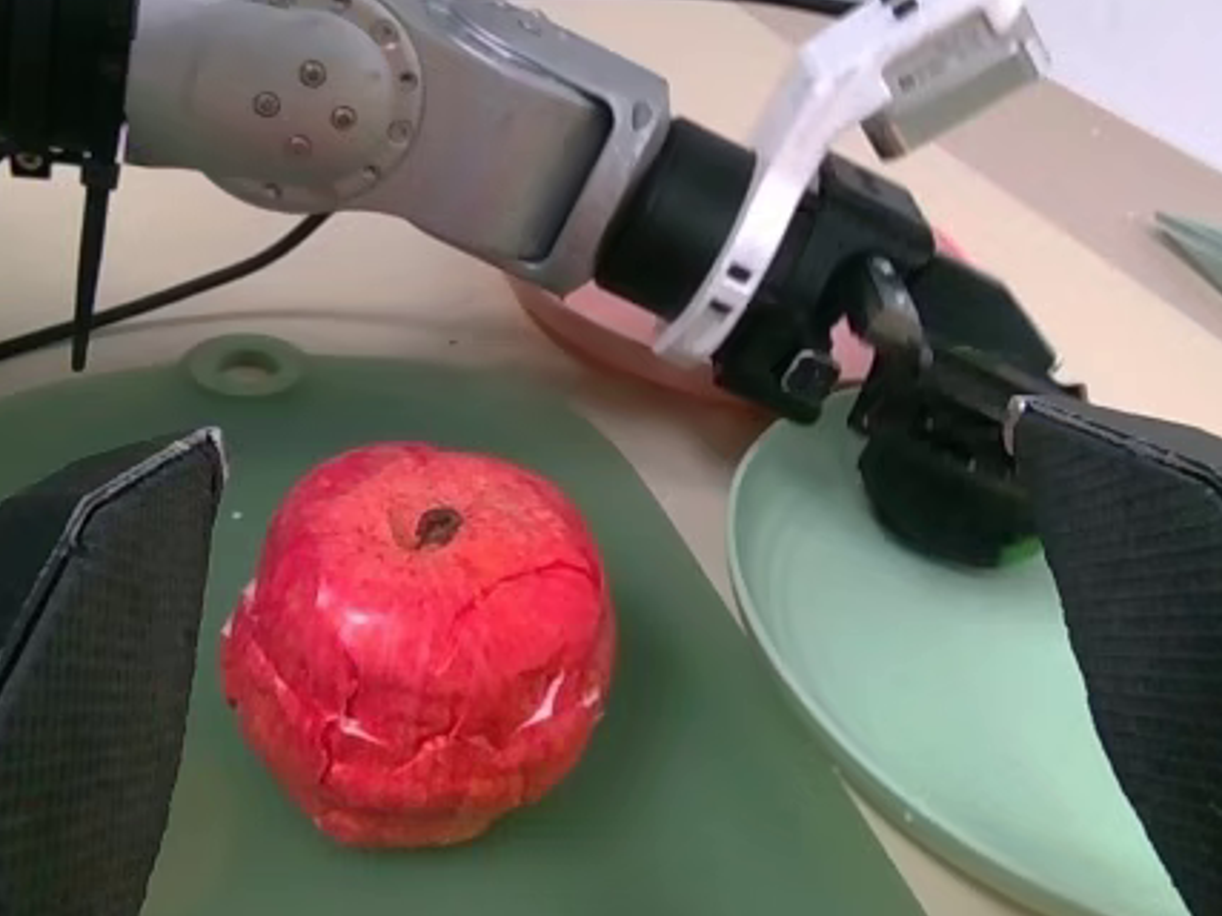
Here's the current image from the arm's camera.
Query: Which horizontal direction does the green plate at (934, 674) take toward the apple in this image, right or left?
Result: left
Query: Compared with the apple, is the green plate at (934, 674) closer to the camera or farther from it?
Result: farther
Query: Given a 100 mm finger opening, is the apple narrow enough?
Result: yes
